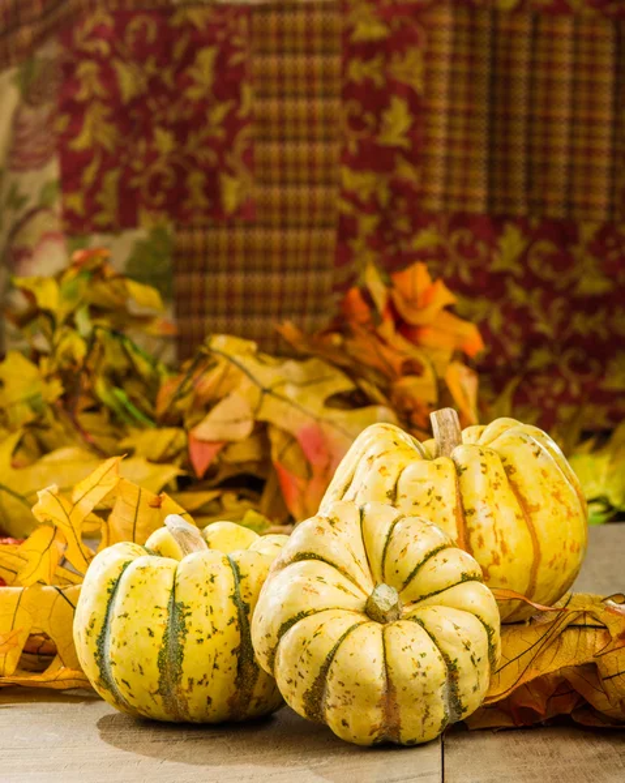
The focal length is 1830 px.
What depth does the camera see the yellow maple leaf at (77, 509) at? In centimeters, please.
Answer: Around 78 centimeters.
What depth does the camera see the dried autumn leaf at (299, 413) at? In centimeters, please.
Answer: Around 107 centimeters.
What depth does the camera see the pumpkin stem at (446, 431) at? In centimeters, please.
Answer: Around 75 centimeters.
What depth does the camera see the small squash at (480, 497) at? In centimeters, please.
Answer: Around 72 centimeters.
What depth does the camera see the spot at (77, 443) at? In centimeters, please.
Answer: Around 112 centimeters.
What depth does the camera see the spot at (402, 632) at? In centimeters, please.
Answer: Around 66 centimeters.
